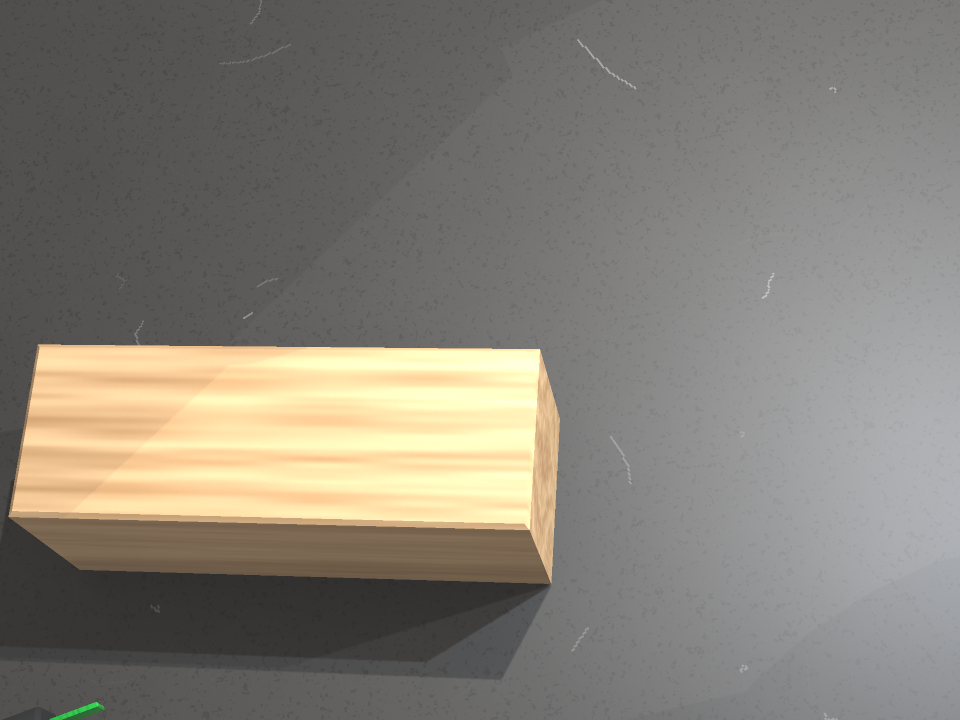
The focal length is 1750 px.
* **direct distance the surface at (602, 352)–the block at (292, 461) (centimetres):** 12
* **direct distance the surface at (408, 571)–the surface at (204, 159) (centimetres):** 18
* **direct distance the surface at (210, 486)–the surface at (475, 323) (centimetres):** 12
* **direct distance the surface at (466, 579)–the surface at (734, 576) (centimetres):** 8
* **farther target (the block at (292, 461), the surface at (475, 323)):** surface at (475, 323)
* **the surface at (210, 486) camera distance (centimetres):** 51
